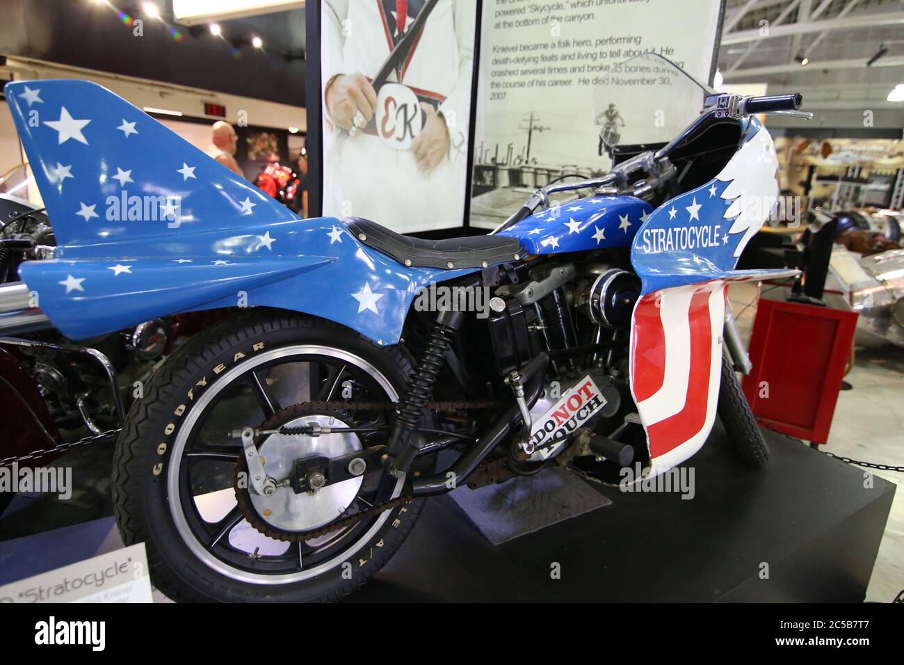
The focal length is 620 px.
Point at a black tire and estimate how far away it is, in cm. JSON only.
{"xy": [156, 455], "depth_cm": 115.5}
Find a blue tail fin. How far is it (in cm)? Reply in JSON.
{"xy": [123, 170], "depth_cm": 110.0}
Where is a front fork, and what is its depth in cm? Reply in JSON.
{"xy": [735, 343], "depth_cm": 191.9}
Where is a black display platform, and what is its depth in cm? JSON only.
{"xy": [669, 541], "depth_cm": 159.1}
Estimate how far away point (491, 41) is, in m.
2.72
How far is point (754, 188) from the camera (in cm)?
159.5
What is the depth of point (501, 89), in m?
2.75
